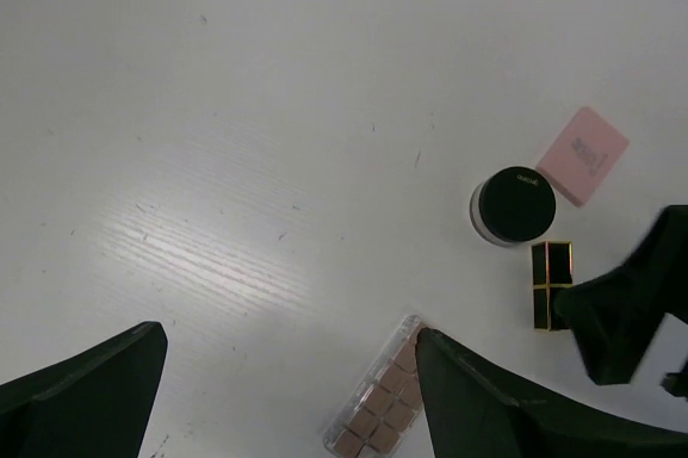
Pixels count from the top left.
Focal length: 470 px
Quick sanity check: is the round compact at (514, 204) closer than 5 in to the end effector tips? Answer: no
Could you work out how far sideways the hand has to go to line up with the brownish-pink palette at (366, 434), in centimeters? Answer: right by 5.3 cm
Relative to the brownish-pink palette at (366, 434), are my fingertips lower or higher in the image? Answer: higher
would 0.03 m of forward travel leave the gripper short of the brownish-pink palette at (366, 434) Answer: yes
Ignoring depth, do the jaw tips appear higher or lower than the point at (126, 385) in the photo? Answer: higher
